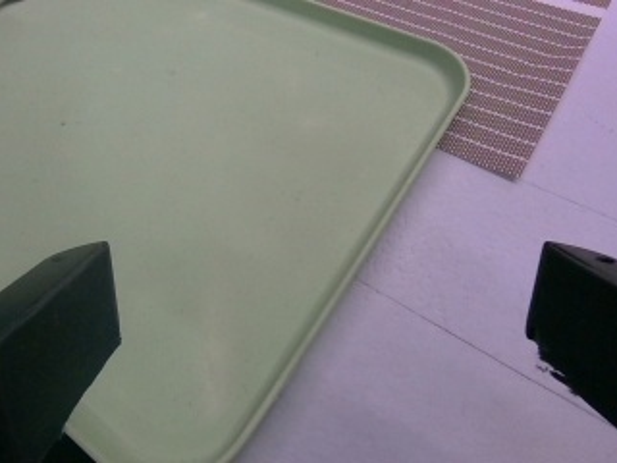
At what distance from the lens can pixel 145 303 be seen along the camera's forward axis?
0.186 m

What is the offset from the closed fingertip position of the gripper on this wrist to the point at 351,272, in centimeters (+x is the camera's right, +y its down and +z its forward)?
(1.7, 1.2, 7.1)

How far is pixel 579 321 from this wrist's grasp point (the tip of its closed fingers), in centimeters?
5.9

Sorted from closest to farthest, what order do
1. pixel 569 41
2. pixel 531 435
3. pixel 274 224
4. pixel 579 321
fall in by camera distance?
1. pixel 579 321
2. pixel 531 435
3. pixel 274 224
4. pixel 569 41

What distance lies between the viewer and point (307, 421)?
16.5 cm

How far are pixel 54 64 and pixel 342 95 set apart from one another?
19.4cm

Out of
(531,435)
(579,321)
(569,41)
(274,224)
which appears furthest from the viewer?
(569,41)

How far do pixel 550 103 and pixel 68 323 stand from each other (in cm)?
26.3

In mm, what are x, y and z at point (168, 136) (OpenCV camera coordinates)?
(-80, -55, 235)

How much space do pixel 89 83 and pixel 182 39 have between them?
6.8 centimetres

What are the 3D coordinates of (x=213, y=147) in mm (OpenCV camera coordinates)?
(-53, -47, 230)

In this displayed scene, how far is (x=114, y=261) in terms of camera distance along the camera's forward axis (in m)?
0.197

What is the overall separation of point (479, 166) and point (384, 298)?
3.54 inches

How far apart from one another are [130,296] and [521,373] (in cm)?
17.0

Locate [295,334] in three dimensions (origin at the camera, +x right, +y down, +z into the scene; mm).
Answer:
(-6, 44, 178)

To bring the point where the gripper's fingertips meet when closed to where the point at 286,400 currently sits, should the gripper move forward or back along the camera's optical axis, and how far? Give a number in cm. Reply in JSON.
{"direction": "forward", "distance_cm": 5.6}

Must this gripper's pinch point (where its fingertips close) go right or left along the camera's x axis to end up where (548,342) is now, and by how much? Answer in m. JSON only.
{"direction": "right", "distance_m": 0.049}

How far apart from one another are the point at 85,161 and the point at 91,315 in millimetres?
183

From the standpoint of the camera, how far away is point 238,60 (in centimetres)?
26.4

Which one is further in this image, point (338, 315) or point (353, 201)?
point (353, 201)

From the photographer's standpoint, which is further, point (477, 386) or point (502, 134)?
point (502, 134)

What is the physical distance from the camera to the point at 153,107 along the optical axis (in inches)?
9.72

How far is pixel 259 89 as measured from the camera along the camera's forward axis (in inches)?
9.87

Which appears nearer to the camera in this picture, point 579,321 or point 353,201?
point 579,321

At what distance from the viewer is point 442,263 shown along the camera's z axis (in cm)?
19.7

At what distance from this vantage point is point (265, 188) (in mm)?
216

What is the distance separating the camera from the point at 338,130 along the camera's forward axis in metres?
0.233
